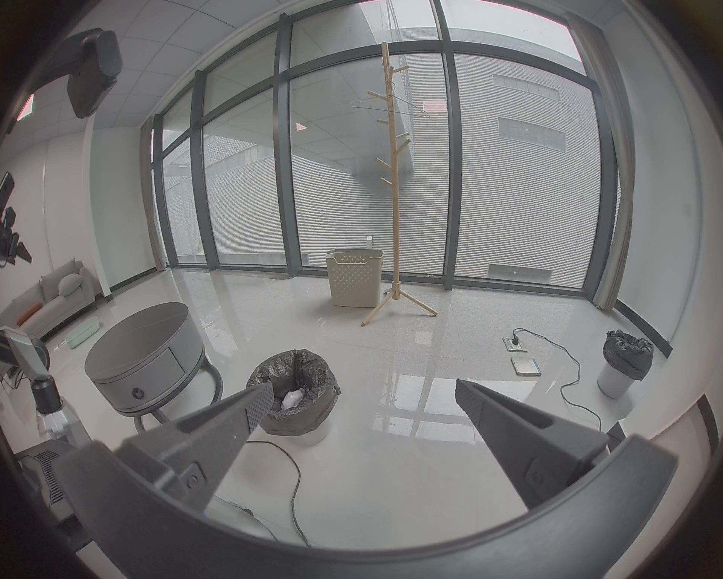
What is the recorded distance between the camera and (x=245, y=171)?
68.90 inches

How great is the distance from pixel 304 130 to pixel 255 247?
4.429 feet

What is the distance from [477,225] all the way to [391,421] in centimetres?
148.7

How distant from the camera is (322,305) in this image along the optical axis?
136.7 cm

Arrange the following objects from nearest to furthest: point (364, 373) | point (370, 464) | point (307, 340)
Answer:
point (370, 464), point (364, 373), point (307, 340)

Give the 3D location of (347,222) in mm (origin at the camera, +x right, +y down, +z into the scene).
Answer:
(-122, -601, 1693)

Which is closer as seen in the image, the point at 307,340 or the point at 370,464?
the point at 370,464

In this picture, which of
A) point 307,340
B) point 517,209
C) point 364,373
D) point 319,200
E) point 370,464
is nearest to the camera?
point 370,464

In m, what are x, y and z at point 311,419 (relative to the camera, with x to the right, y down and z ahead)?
(-0.123, 0.323, 0.424)

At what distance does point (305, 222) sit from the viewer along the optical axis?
1.809 metres

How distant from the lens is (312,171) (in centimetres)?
159.8

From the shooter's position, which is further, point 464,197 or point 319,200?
point 319,200

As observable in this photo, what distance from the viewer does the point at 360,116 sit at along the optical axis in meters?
1.287

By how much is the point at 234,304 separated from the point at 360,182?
1454mm

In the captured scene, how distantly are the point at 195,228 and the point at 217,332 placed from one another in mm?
2252

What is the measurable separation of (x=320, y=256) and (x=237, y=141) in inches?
66.01

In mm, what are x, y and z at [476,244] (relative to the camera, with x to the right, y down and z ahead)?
(946, -367, 1429)

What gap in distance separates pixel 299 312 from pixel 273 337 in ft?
0.955

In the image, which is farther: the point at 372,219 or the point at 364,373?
the point at 372,219

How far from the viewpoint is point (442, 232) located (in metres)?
1.494

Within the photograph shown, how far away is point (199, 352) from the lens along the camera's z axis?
582 millimetres

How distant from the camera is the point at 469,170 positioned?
1.230m

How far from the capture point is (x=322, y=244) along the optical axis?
1849 mm
